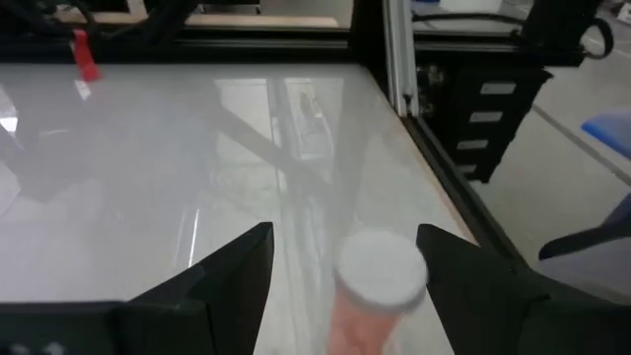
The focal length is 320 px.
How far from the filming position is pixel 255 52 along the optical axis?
0.343 meters

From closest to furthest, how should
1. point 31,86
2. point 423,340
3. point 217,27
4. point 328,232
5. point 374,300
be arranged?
1. point 374,300
2. point 423,340
3. point 328,232
4. point 31,86
5. point 217,27

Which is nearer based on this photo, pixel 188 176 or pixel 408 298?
pixel 408 298

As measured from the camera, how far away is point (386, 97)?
0.315 metres

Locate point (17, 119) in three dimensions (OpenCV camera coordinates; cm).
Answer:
(-22.3, -4.5, 23.4)

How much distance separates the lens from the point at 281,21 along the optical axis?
0.413 meters

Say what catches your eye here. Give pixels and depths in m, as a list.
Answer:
- pinkish bottle [375,289]: 0.077 m

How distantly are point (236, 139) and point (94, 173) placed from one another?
9.3 cm

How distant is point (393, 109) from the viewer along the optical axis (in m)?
0.298

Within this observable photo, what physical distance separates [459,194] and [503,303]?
159 millimetres

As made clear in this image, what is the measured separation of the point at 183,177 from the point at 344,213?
105 millimetres

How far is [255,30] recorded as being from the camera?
1.222ft

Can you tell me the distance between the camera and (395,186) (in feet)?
0.709

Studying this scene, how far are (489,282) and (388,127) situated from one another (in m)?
0.217

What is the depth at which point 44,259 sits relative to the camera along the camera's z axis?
0.153 m

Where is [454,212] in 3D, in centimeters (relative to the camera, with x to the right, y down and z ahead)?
(8.6, 2.0, 20.2)

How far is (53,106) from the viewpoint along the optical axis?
0.252 metres

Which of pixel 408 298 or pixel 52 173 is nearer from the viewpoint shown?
pixel 408 298
